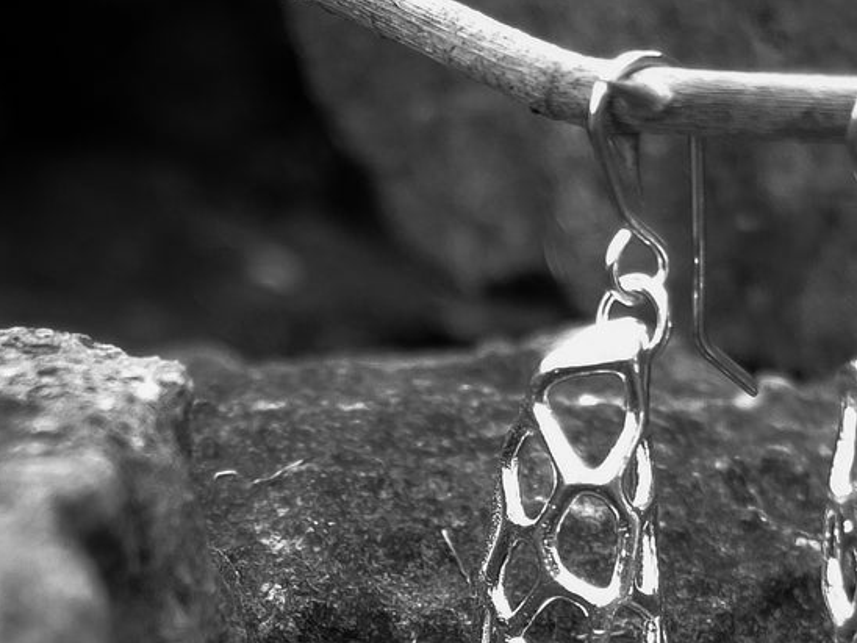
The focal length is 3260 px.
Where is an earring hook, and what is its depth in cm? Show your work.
Location: (632, 199)
Edges: (605, 68), (742, 391)
Size in the image = √((742 - 605)² + (391 - 68)²) = 351 px
Actual size ≈ 1.9 cm
Distance from the camera = focal length · actual size / size in the image = 3260 · 1.9 / 351 = 17.6 cm
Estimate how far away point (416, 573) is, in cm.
19.7
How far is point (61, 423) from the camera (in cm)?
16.1
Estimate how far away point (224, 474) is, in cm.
20.2
